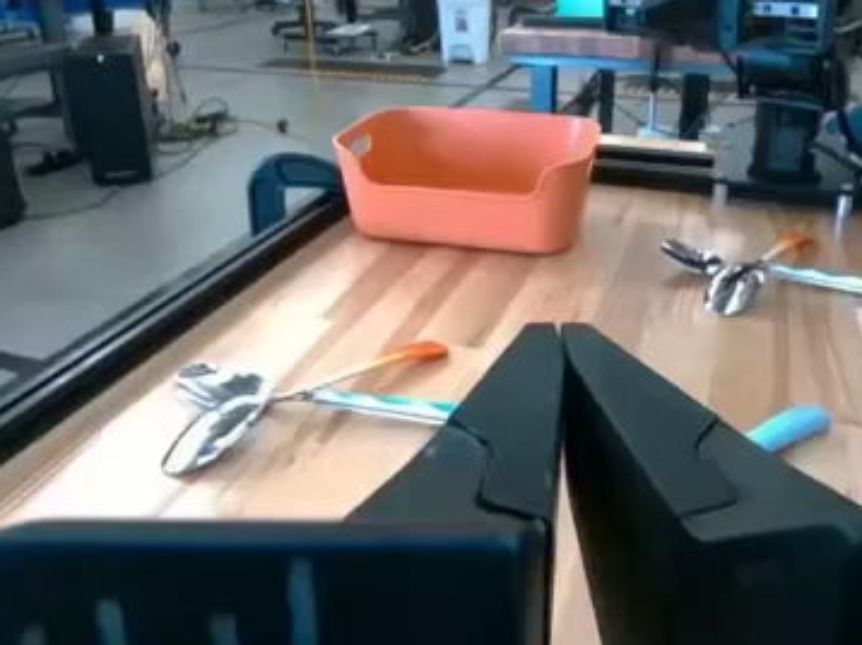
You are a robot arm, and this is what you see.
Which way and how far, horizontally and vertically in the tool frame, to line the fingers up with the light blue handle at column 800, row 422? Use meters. Right 0.14 meters, then down 0.17 meters.
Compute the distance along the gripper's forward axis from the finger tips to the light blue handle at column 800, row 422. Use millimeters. 235 millimeters.
